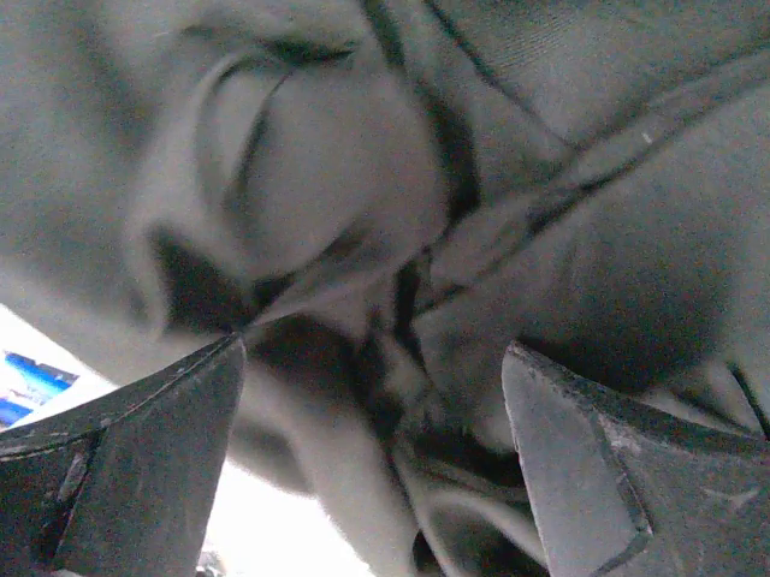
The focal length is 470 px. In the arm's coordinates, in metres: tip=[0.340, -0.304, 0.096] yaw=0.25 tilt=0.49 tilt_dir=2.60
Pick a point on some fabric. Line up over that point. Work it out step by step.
Fabric: pixel (386, 189)
Going straight down, the gripper lands at: (387, 324)
Error right in the image: about 0.000 m
Error up in the image: about 0.049 m
Image right, in the arm's axes = (cos(yaw), sin(yaw)) = (cos(0.25), sin(0.25)) = (0.969, 0.247)
Image up, in the arm's axes = (-sin(yaw), cos(yaw)) = (-0.247, 0.969)
Move = error right * image right + error up * image up = 0.000 * (0.969, 0.247) + 0.049 * (-0.247, 0.969) = (-0.012, 0.047) m
New position = tip + move = (0.340, -0.304) + (-0.012, 0.047) = (0.328, -0.257) m
Length of the move = sqrt((-0.012)^2 + 0.047^2) = 0.049 m
Lined up to begin with (within 0.02 m)? 0.049 >= 0.02, so no
